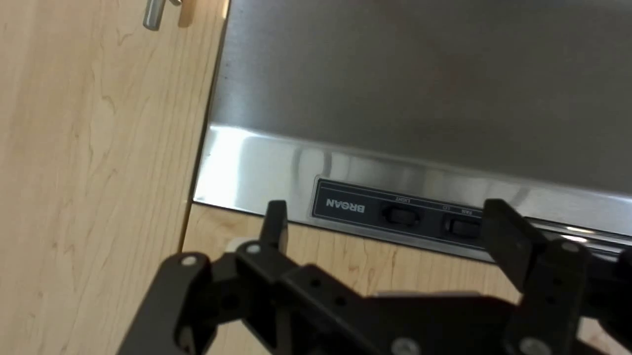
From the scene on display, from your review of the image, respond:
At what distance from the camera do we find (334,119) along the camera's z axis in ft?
0.90

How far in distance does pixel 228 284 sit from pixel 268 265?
0.051 ft

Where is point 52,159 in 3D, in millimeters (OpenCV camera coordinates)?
(-228, -16, 311)

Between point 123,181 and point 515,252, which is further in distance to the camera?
point 123,181

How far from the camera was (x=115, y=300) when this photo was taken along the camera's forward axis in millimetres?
292

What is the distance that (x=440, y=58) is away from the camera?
267mm

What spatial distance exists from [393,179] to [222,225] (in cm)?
13.8

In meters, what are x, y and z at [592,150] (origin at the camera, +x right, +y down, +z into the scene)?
(0.189, -0.019, 0.250)

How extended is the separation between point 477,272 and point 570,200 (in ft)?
0.27

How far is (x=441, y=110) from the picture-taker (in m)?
0.27

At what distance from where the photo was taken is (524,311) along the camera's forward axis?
0.262ft

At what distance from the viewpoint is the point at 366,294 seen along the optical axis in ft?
0.89

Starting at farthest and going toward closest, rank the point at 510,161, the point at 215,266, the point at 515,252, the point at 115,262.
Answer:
the point at 115,262
the point at 510,161
the point at 515,252
the point at 215,266

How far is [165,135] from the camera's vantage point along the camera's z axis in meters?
0.30

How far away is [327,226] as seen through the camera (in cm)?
27.5

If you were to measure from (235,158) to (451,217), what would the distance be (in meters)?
0.17

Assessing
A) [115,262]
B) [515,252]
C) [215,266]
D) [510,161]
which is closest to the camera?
[215,266]

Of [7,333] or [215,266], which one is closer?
[215,266]

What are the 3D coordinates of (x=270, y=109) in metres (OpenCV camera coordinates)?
(-0.037, -0.054, 0.282)

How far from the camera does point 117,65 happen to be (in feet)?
1.01

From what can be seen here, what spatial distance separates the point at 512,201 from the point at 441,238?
57mm

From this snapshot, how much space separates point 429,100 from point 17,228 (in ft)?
1.18

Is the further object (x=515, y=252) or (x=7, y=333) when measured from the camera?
(x=7, y=333)
